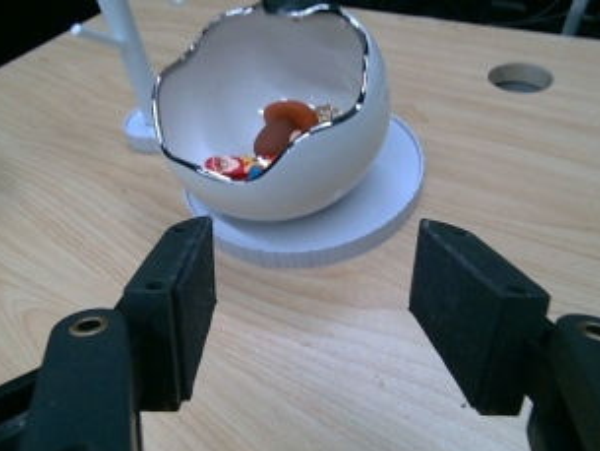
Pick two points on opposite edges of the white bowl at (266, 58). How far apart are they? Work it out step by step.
Physical size ≈ 13.2 cm
Edge pixels: (154, 112), (388, 112)
Size in the image = 388 - 154 = 234 px
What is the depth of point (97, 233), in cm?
30.3
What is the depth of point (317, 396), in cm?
20.5
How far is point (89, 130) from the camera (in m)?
0.397
